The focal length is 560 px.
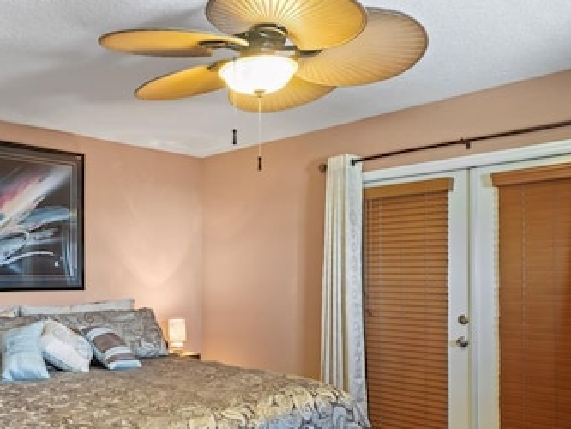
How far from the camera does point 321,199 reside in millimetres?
4477

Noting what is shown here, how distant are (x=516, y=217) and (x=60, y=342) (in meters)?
2.79

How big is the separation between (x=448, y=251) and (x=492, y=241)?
28 cm

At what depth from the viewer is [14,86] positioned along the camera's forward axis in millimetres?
3236

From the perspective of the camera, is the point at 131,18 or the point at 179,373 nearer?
the point at 131,18

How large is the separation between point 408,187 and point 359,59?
187 centimetres

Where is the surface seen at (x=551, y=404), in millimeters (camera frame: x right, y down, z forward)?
(1497, 1095, 3367)

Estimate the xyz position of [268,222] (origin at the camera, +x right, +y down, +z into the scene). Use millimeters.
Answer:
(-161, 74, 4801)

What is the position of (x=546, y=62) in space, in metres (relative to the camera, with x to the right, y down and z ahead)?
(1.37, -0.80, 3.37)

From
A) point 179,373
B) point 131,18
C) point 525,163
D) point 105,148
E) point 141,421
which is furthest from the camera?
point 105,148

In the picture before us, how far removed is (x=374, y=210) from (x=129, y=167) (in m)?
2.05

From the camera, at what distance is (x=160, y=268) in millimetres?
4850

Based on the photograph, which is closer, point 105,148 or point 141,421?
point 141,421

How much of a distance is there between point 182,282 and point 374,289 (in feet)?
5.95

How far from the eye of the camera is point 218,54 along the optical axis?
2.81 m

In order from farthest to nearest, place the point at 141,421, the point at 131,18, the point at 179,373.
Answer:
the point at 179,373
the point at 131,18
the point at 141,421

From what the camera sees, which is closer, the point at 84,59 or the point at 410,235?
the point at 84,59

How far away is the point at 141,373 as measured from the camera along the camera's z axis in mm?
3033

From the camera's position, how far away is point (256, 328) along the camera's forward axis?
4.79 metres

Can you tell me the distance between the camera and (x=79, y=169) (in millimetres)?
4284

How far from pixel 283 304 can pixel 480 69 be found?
224 centimetres

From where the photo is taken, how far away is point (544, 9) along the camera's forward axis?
2729mm

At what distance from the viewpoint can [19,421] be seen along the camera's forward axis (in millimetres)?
1947
